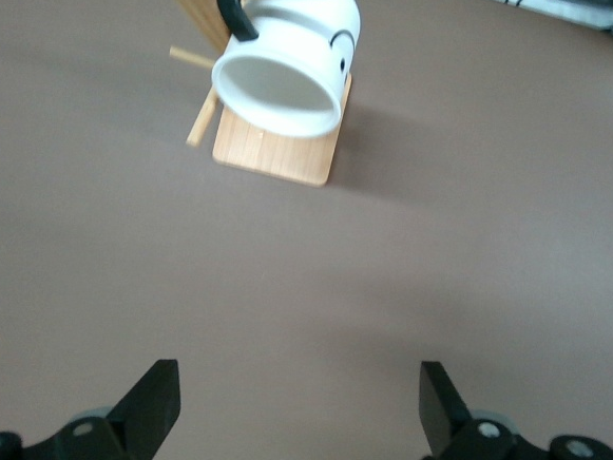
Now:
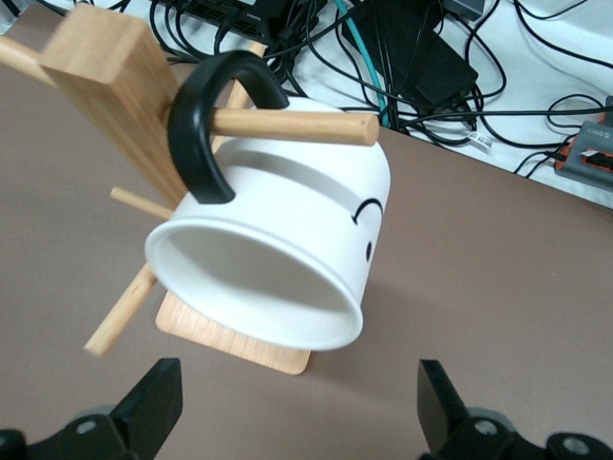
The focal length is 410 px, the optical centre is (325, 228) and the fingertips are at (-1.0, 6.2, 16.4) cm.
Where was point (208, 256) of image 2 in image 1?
[247, 80]
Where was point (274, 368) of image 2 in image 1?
[304, 181]
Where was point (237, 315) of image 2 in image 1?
[270, 120]
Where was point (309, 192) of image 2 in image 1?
[302, 29]
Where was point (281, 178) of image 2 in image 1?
[284, 22]
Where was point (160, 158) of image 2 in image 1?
[212, 17]
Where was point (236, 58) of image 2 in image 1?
out of view
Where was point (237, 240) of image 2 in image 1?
[265, 67]
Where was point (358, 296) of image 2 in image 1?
[339, 95]
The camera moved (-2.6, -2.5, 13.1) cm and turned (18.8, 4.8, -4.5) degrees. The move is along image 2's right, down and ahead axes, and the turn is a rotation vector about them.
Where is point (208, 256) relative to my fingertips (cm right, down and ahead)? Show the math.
Match in image 1: (247, 80)
Lens distortion: small
Without the rotation = (247, 80) rotated by (-18.8, -4.8, 4.5) degrees = (223, 213)
Parallax in y = 213 - 256 = -43 px
Pixels from centre = 213 - 228 = -15 px
Depth = (focal length × move down - pixels from centre × move ahead) / parallax = (410 × (-2.5) - (-15) × 13.1) / (-43) = (-1025 - (-196.5)) / (-43) = -828.5 / (-43) = 19.3 cm
Right of the camera = (x - centre x) × depth / focal length = (208 - 325) × 19.3 / 410 = -5.5 cm
Down from the camera = (y - centre y) × depth / focal length = (256 - 228) × 19.3 / 410 = 1.3 cm
Offset = (right, down, depth) - fingertips = (-5.5, 1.3, 19.3) - (-1.0, 6.2, 16.4) = (-4.5, -4.9, 2.9) cm
Would closing now pinch that exact spot? no
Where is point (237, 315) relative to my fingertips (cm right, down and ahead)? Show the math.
Match in image 1: (270, 120)
Lens distortion: small
Without the rotation = (270, 120) rotated by (-18.8, -4.8, 4.5) degrees = (240, 251)
Parallax in y = 251 - 315 = -64 px
Pixels from centre = 251 - 228 = 23 px
Depth = (focal length × move down - pixels from centre × move ahead) / parallax = (410 × (-2.5) - 23 × 13.1) / (-64) = (-1025 - 301.3) / (-64) = -1326.3 / (-64) = 20.7 cm
Right of the camera = (x - centre x) × depth / focal length = (237 - 325) × 20.7 / 410 = -4.4 cm
Down from the camera = (y - centre y) × depth / focal length = (315 - 228) × 20.7 / 410 = 4.4 cm
Offset = (right, down, depth) - fingertips = (-4.4, 4.4, 20.7) - (-1.0, 6.2, 16.4) = (-3.4, -1.8, 4.3) cm
Would closing now pinch that exact spot? no
